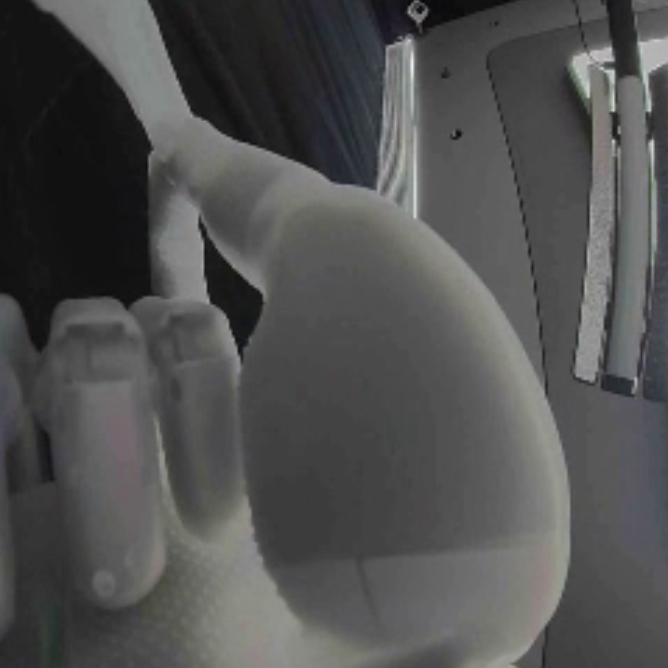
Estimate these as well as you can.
Where along the depth axis is point (x=331, y=132), counting from the camera in metres? Roughly is fine. Answer in JSON.
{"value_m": 1.4}
Depth of point (x=90, y=197) from the viewer in metres? Roughly is fine. Answer in JSON.
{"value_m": 0.5}
Checking: how far is point (x=426, y=121) from my camera right now in metres? Roughly is fine. Answer in JSON.
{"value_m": 2.1}
How far would I have to move to get from point (x=476, y=138) to point (x=15, y=43) in a straight line in metres? Roughly is fine. Answer in JSON.
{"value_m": 2.1}
Note to self: check how much farther point (x=510, y=174) is from the camera than point (x=15, y=43). In metres, please. Roughly is fine. Answer in JSON.
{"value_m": 1.4}
